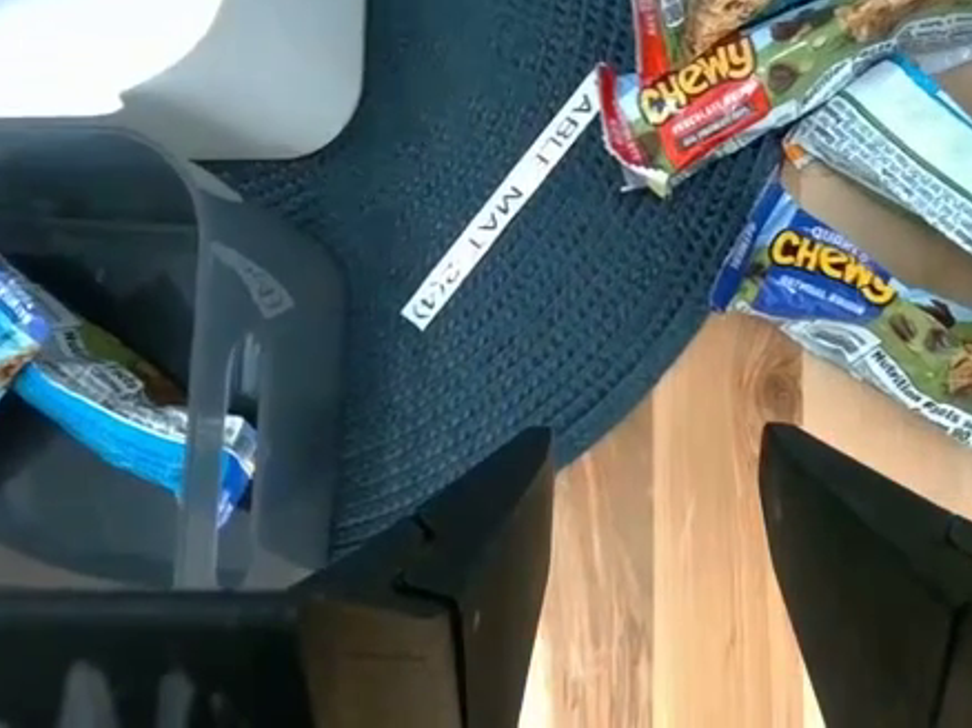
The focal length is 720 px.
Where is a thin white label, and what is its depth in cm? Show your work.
Location: (578, 114)
Opposite edges: (412, 320), (596, 89)
Size in pixels = sqrt((596 - 412)^2 + (320 - 89)^2) = 295 px
Physical size ≈ 8.9 cm
Depth = focal length * physical size / size in pixels = 720 * 8.9 / 295 = 21.7 cm
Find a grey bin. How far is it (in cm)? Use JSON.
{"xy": [21, 527], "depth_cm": 23.1}
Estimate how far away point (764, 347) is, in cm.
21.2
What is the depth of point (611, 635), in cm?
21.3
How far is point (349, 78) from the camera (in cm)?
21.3
